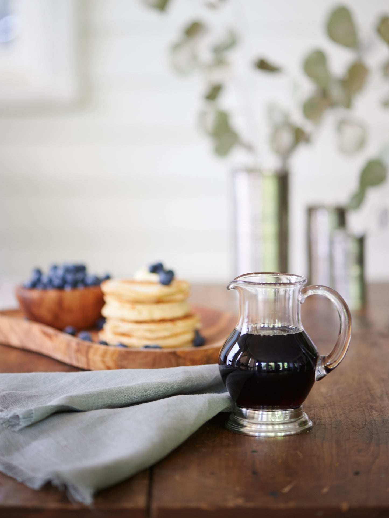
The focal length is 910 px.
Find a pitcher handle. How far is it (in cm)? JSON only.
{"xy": [343, 329], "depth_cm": 72.0}
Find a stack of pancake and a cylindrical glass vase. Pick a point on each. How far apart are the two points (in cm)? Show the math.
Stack of pancake: pixel (148, 314), depth ≈ 88.8 cm
Cylindrical glass vase: pixel (260, 220), depth ≈ 121.6 cm
Gap in the image plane ≈ 16.9 cm
Depth gap = 121.6 - 88.8 = 32.8 cm
Total distance = sqrt(gap in the image plane^2 + depth gap^2) = sqrt(16.9^2 + 32.8^2) = 36.9 cm
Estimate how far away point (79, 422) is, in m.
0.675
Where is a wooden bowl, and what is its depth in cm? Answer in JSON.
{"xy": [62, 306], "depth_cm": 98.1}
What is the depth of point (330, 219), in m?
1.263
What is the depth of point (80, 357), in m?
0.855
